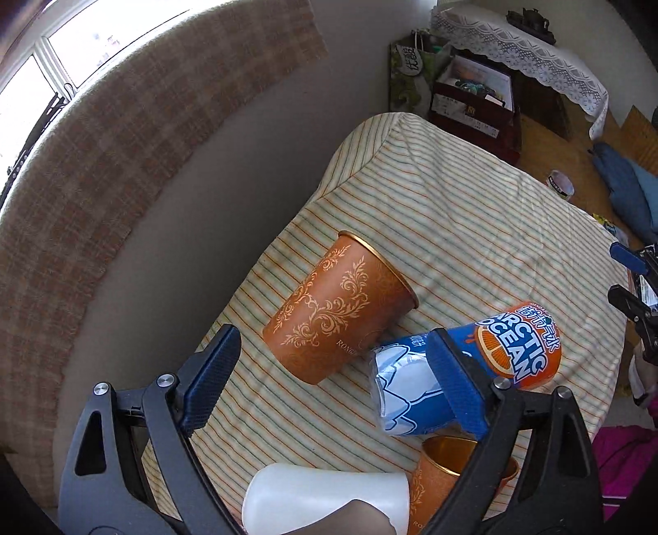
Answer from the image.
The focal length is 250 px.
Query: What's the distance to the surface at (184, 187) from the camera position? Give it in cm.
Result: 21.7 centimeters
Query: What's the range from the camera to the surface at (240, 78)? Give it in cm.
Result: 20.4 centimeters
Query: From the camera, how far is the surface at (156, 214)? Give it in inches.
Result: 7.9 inches
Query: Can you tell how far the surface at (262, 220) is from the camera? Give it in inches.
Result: 13.7 inches
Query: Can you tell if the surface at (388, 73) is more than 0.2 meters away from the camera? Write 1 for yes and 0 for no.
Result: 1
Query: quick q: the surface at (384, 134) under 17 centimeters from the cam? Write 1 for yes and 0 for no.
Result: 0
